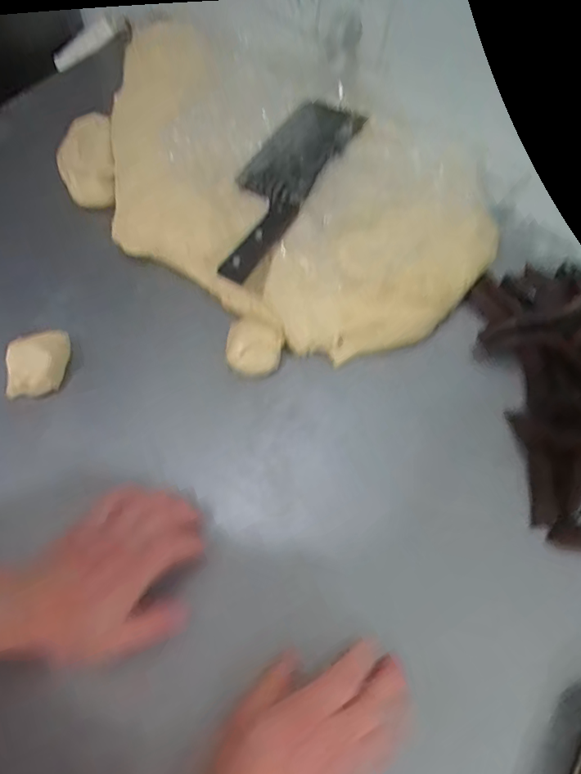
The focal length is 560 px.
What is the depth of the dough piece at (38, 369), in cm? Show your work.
Endpoints: (38, 332), (38, 398)
Actual span ≈ 6.3 cm
Apparent span = 398 − 332 = 66 px
Depth = focal length × actual span / apparent span = 560 × 6.3 / 66 = 53.5 cm
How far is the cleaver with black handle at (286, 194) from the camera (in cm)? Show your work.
Endpoints: (340, 108), (218, 274)
Actual span ≈ 22.3 cm
Apparent span = √((340 − 218)² + (274 − 108)²) = 206 px
Depth = focal length × actual span / apparent span = 560 × 22.3 / 206 = 60.6 cm
